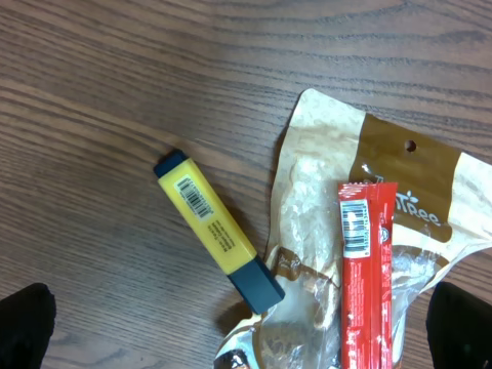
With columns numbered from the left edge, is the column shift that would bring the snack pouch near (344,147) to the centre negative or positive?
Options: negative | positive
negative
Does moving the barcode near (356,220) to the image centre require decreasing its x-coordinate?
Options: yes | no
yes
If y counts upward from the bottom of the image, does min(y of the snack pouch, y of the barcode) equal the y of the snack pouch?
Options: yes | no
no
